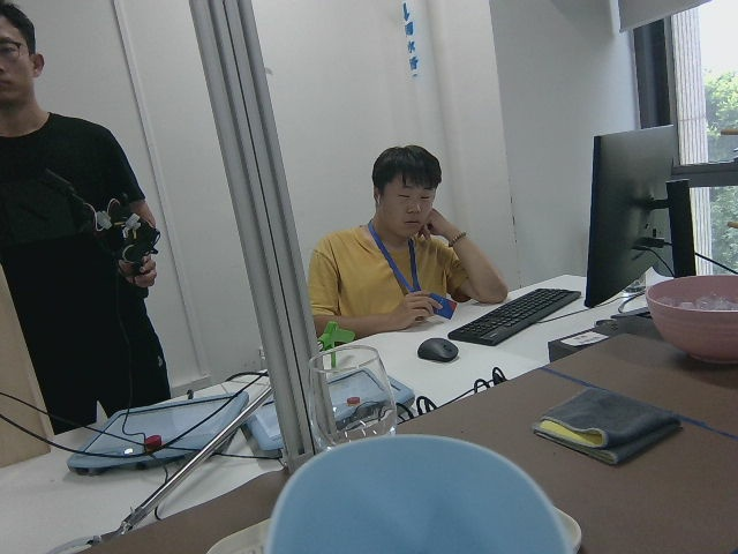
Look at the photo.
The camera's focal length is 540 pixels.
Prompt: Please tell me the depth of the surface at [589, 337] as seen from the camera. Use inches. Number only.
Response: 41.7

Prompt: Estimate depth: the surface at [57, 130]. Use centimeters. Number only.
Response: 139.9

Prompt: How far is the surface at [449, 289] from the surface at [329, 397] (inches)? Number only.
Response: 51.6

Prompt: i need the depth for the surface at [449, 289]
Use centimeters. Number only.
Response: 172.5

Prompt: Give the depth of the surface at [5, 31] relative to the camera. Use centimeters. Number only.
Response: 123.3

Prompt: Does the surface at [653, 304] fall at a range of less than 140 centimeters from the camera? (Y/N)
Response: Y.

